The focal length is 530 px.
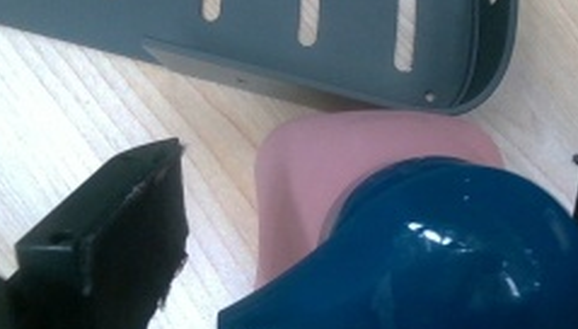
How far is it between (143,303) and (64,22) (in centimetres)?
16.7

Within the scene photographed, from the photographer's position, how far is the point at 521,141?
8.29 inches

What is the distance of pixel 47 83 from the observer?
0.713 ft

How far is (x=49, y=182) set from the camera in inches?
8.49

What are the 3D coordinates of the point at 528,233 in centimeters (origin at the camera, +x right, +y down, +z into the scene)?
(2.8, 0.8, 5.9)

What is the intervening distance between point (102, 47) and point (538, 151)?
18.2 centimetres

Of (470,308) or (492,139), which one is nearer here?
(470,308)

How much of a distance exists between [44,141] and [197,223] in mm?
69

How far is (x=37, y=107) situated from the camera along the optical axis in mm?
217

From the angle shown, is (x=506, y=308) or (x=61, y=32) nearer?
(x=506, y=308)

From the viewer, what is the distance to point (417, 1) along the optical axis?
212 mm

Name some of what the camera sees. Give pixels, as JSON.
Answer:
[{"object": "glossy blue cap", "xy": [419, 289]}]

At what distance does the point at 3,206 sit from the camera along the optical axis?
21.6 centimetres

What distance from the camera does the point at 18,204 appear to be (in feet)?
0.71

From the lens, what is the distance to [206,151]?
21.4cm

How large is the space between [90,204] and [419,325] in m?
0.05

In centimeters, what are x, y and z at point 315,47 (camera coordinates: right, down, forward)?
(1.1, -4.8, 21.3)

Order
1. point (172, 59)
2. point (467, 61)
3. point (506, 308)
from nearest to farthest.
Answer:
point (506, 308) < point (172, 59) < point (467, 61)
